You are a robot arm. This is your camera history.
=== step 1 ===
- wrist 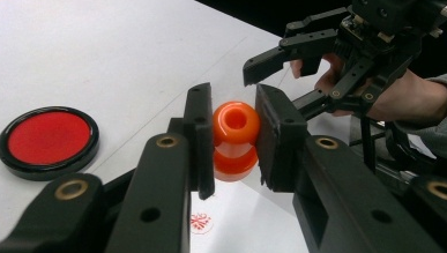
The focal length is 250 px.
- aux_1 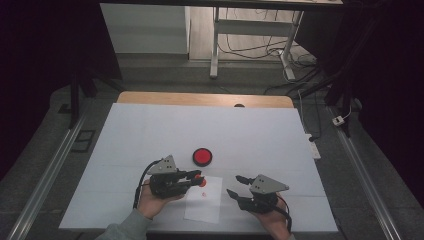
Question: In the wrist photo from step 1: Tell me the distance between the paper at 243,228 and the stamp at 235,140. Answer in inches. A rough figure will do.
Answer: I get 5 inches.

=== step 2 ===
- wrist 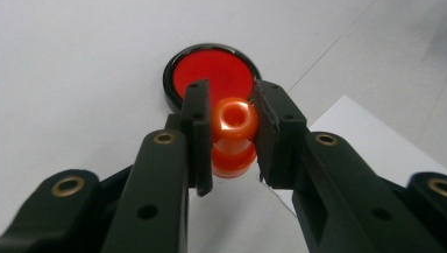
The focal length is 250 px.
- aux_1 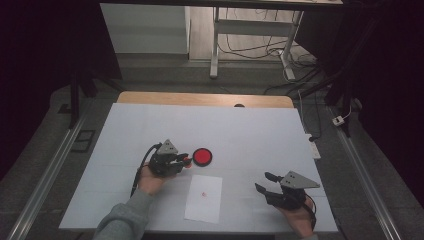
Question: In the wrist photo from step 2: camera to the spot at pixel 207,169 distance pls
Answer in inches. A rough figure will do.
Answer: Looks like 3 inches.

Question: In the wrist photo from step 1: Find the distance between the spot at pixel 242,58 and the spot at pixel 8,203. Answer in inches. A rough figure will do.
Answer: Roughly 13 inches in a straight line.

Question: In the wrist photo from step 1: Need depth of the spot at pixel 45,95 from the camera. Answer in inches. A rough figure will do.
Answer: Its depth is about 9 inches.

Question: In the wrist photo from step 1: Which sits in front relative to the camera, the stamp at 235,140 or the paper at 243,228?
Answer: That would be the stamp.

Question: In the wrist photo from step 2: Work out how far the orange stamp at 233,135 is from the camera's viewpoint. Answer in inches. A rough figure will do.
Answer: The orange stamp at 233,135 sits about 4 inches away.

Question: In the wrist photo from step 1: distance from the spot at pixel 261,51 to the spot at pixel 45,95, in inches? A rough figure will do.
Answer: They're about 12 inches apart.

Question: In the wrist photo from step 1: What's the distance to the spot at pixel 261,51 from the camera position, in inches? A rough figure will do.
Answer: The camera is 16 inches from the spot at pixel 261,51.

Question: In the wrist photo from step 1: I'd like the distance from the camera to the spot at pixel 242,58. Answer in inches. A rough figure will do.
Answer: 15 inches, roughly.

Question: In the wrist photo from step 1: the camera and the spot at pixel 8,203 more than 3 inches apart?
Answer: Yep.

